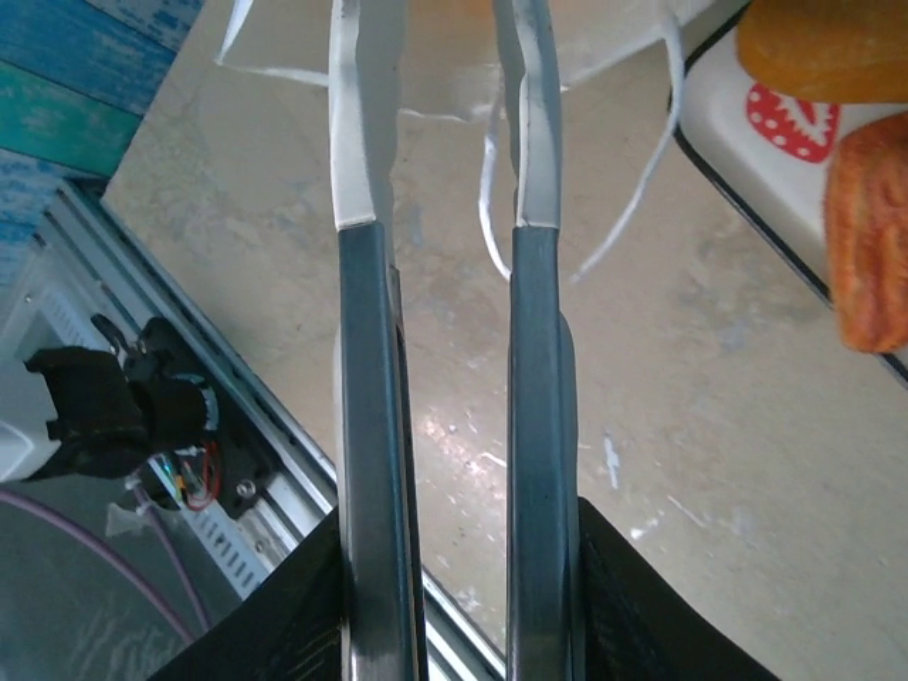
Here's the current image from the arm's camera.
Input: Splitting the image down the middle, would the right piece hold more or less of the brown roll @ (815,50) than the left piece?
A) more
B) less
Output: A)
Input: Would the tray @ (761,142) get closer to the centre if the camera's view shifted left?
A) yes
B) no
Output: B)
